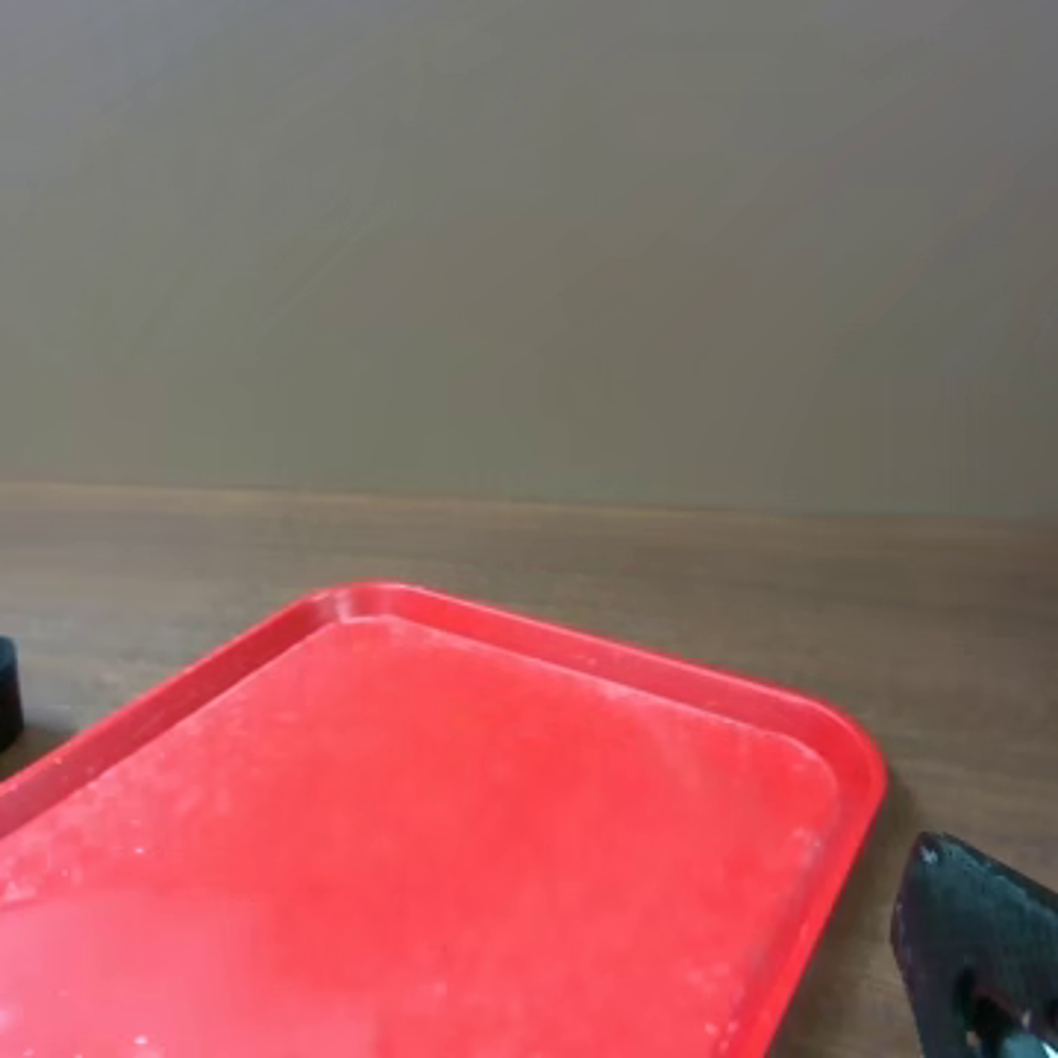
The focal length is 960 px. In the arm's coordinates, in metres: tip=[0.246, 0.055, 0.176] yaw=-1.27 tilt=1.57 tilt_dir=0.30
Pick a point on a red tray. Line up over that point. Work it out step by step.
Red tray: pixel (456, 833)
Where the gripper would land: below the image
Offset right in the image ≈ -0.010 m
Offset up in the image ≈ 0.209 m
Image right, in the arm's axes = (cos(yaw), sin(yaw)) = (cos(-1.27), sin(-1.27)) = (0.296, -0.955)
Image up, in the arm's axes = (-sin(yaw), cos(yaw)) = (0.955, 0.296)
Move = offset right × image right + offset up × image up = -0.010 × (0.296, -0.955) + 0.209 × (0.955, 0.296) = (0.197, 0.071) m
New position = tip + move = (0.246, 0.055) + (0.197, 0.071) = (0.443, 0.126) m
Length of the move = √(0.197² + 0.071²) = 0.209 m
Lined up already (within 0.02 m)? 0.209 ≥ 0.02, so no
